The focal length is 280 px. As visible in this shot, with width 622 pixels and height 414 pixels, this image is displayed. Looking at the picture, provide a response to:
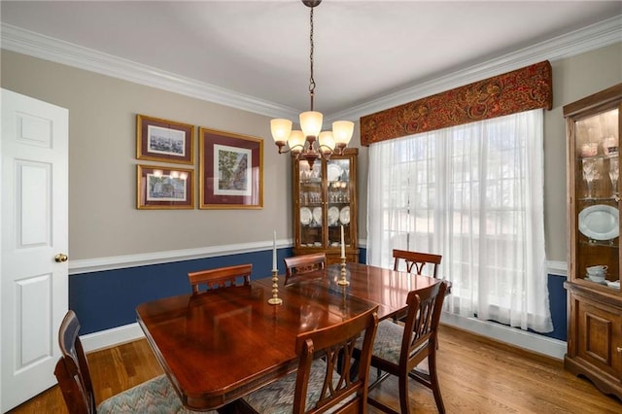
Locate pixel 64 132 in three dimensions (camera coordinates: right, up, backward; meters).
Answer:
(-1.89, 0.57, -2.17)

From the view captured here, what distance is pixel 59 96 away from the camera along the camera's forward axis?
7.78 feet

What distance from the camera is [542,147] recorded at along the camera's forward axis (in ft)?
7.93

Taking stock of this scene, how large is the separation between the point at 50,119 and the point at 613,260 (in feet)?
13.7

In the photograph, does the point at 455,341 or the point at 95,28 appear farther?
the point at 455,341

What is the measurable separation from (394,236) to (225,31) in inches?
106

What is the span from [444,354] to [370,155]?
234cm

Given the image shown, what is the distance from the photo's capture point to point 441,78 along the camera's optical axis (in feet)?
9.63

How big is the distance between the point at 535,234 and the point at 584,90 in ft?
3.92

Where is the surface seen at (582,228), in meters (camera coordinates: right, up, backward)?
(2.05, -0.17, -2.14)

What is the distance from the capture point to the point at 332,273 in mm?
2365

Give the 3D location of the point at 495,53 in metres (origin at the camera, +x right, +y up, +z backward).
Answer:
(1.63, 1.35, -2.51)

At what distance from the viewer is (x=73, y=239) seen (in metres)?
2.43

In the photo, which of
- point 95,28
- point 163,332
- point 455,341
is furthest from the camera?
point 455,341

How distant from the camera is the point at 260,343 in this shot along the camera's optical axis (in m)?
1.19

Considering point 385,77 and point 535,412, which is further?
point 385,77

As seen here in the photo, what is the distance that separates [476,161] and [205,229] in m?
2.93

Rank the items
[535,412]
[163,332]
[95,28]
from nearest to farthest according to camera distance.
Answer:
[163,332] < [535,412] < [95,28]

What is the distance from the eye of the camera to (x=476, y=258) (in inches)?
110

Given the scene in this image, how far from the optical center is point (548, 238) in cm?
243

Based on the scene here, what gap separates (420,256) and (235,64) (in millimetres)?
2446

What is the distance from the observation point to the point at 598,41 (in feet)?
7.06

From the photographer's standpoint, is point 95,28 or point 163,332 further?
point 95,28
